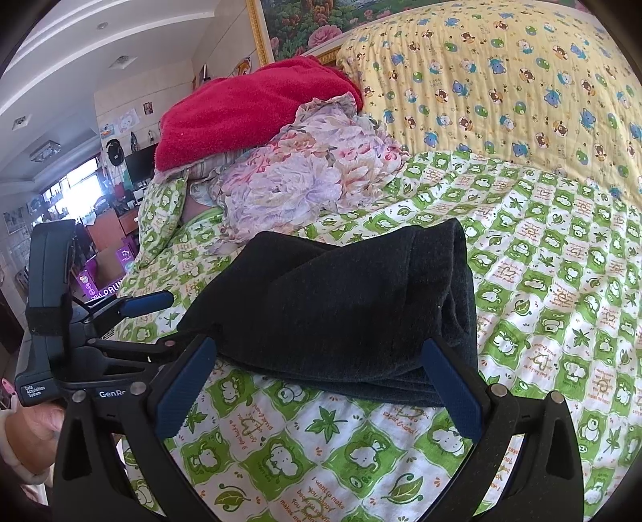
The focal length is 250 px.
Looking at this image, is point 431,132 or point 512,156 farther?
point 431,132

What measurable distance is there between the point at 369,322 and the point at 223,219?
0.407 meters

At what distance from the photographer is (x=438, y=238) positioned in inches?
5.83

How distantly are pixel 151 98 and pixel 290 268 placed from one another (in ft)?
9.730

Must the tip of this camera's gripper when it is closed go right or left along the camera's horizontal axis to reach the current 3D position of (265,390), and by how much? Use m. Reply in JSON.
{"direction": "left", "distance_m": 0.044}

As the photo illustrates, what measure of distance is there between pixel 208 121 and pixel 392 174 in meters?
0.391

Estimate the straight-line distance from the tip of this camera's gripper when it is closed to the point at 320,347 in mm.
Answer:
30

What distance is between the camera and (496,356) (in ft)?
0.503

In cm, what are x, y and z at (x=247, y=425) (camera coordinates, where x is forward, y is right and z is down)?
(15.4, -5.4, 12.2)

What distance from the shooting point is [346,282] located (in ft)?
0.547

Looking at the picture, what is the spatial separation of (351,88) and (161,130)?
17.10 inches

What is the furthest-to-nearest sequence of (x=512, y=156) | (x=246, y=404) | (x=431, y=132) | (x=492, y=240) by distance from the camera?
(x=431, y=132), (x=512, y=156), (x=492, y=240), (x=246, y=404)

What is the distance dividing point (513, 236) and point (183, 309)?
1.439 feet

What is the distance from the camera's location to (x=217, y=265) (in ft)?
1.104

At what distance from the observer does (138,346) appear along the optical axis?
0.115 metres

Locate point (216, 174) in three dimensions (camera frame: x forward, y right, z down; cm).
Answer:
(49.5, -22.8, -20.2)

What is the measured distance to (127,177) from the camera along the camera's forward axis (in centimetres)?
190.4

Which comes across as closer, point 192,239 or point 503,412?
point 503,412

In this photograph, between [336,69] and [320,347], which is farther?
[336,69]

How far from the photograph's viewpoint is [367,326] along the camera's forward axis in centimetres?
14.9

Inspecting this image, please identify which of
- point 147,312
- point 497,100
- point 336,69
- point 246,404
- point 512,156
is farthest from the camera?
point 336,69

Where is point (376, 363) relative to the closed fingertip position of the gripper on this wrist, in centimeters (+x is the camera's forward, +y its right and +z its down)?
(0.1, 3.2, 2.0)

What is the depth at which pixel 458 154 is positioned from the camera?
409 millimetres

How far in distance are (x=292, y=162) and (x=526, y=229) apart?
42.0 cm

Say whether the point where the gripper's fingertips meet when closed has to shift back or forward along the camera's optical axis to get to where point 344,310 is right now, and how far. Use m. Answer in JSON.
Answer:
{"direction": "forward", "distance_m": 0.031}

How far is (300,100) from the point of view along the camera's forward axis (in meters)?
0.469

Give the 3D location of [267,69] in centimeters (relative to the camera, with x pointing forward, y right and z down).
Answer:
(47.5, -13.1, -49.7)
